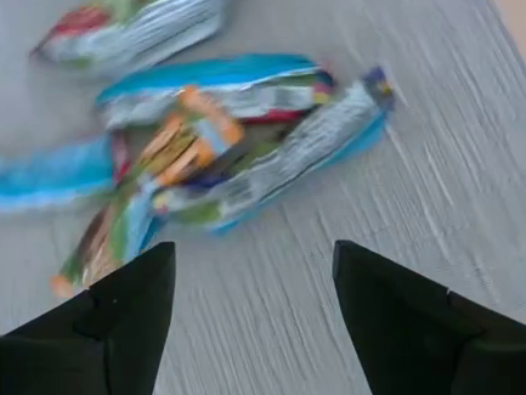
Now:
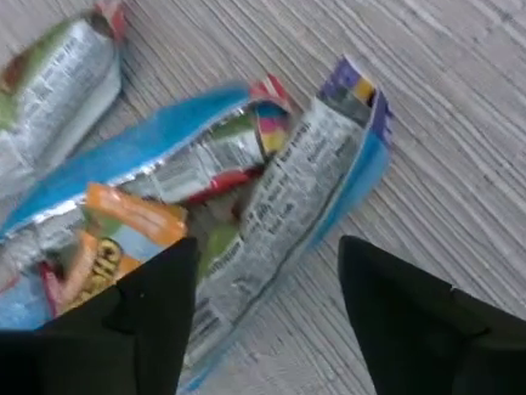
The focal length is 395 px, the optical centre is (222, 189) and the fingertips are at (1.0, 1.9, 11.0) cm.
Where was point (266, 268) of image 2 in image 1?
[294, 169]
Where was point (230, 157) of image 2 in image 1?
[288, 99]
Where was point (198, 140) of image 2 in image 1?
[270, 82]
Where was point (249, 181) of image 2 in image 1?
[295, 118]
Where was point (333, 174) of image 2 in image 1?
[353, 127]
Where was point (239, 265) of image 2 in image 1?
[275, 165]
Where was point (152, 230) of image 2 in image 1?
[221, 128]
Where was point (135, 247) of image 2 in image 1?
[206, 135]
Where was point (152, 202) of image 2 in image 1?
[223, 112]
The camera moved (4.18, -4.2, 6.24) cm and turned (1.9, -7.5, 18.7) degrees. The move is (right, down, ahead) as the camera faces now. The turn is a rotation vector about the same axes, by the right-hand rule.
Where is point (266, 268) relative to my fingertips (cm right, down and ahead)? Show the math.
Match in image 1: (294, 169)
Lens distortion: small
With the camera's turn undone = (294, 169) rotated by (-1.9, 7.5, -18.7) degrees = (339, 150)
Shift in y = 150 - 268 = -118 px
Pixels from centre = 150 - 189 = -39 px
Depth = (focal length * move down - pixels from centre * move ahead) / shift = (395 * (-4.2) - (-39) * 6.24) / (-118) = (-1659 - (-243.36)) / (-118) = -1415.64 / (-118) = 12.0 cm
Right of the camera = (x - centre x) * depth / focal length = (266 - 222) * 12.0 / 395 = 1.3 cm
Down from the camera = (y - centre y) * depth / focal length = (268 - 189) * 12.0 / 395 = 2.4 cm
Offset = (right, down, depth) - fingertips = (1.3, 2.4, 12.0) - (1.0, 1.9, 11.0) = (0.3, 0.5, 1.0) cm
Would closing now pinch that exact spot? maybe
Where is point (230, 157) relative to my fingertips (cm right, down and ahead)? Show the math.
Match in image 1: (288, 99)
Lens distortion: small
With the camera's turn undone = (288, 99) rotated by (-1.9, 7.5, -18.7) degrees = (310, 85)
Shift in x = 310 - 230 = 80 px
Pixels from centre = 310 - 222 = 88 px
Depth = (focal length * move right - pixels from centre * move ahead) / shift = (395 * 4.18 - 88 * 6.24) / 80 = (1651.1 - 549.12) / 80 = 1101.98 / 80 = 13.8 cm
Right of the camera = (x - centre x) * depth / focal length = (230 - 222) * 13.8 / 395 = 0.3 cm
Down from the camera = (y - centre y) * depth / focal length = (157 - 189) * 13.8 / 395 = -1.1 cm
Offset = (right, down, depth) - fingertips = (0.3, -1.1, 13.8) - (1.0, 1.9, 11.0) = (-0.7, -3.0, 2.8) cm
Would closing now pinch that exact spot? no
